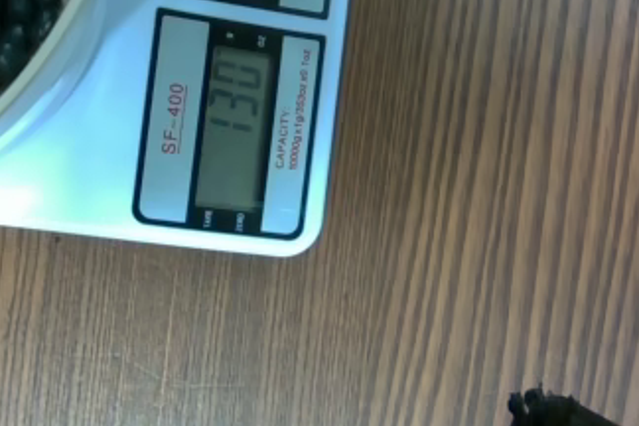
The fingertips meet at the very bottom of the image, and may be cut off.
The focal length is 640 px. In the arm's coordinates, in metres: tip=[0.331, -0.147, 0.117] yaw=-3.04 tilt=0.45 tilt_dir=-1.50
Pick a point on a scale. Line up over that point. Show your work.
Scale: pixel (168, 150)
Going straight down, the gripper lands at: (228, 292)
Offset right in the image ≈ -0.019 m
Offset up in the image ≈ 0.047 m
Image right, in the arm's axes = (cos(yaw), sin(yaw)) = (cos(-3.04), sin(-3.04)) = (-0.995, -0.101)
Image up, in the arm's axes = (-sin(yaw), cos(yaw)) = (0.101, -0.995)
Move = offset right × image right + offset up × image up = -0.019 × (-0.995, -0.101) + 0.047 × (0.101, -0.995) = (0.024, -0.045) m
Target = tip + move = (0.331, -0.147) + (0.024, -0.045) = (0.355, -0.192) m
Distance to move = √(0.024² + (-0.045)²) = 0.051 m
Lined up to begin with (within 0.02 m)? 0.051 ≥ 0.02, so no
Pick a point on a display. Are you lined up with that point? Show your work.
Display: pixel (229, 166)
Going straight down, the gripper lands at: (228, 292)
Offset right in the image ≈ 0.000 m
Offset up in the image ≈ 0.042 m
Image right, in the arm's axes = (cos(yaw), sin(yaw)) = (cos(-3.04), sin(-3.04)) = (-0.995, -0.101)
Image up, in the arm's axes = (-sin(yaw), cos(yaw)) = (0.101, -0.995)
Move = offset right × image right + offset up × image up = 0.000 × (-0.995, -0.101) + 0.042 × (0.101, -0.995) = (0.004, -0.042) m
Target = tip + move = (0.331, -0.147) + (0.004, -0.042) = (0.335, -0.189) m
Distance to move = √(0.004² + (-0.042)²) = 0.042 m
Lined up (within 0.02 m)? 0.042 ≥ 0.02, so no
